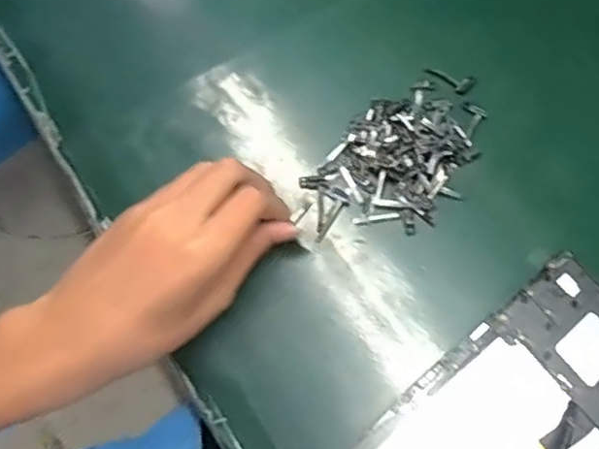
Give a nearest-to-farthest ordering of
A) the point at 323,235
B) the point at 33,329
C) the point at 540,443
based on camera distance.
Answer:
the point at 540,443, the point at 33,329, the point at 323,235

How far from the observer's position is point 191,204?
34.8 centimetres

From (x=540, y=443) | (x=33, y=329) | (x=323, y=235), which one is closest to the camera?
(x=540, y=443)

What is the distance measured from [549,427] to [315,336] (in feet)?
0.47

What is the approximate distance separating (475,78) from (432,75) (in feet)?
0.10

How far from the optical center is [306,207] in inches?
15.92

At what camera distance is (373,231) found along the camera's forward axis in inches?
15.57

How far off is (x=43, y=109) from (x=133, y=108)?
2.36 inches

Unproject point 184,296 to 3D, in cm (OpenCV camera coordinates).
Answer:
(-5.1, 3.4, 34.2)

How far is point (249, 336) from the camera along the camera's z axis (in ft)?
1.27

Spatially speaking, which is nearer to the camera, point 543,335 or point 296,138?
point 543,335

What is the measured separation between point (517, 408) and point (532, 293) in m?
0.06

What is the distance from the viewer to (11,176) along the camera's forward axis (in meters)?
1.29

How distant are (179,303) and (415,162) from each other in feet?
0.52

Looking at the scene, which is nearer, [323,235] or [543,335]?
[543,335]

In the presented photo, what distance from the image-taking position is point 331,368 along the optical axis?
37.6 centimetres

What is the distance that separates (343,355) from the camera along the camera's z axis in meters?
0.38

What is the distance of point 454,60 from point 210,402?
10.70 inches

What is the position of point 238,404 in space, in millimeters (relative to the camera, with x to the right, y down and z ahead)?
(-27, 97, 373)

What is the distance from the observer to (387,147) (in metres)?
0.40

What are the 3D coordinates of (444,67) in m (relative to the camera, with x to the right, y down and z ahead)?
(0.105, -0.114, 0.432)

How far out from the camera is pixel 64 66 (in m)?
0.46
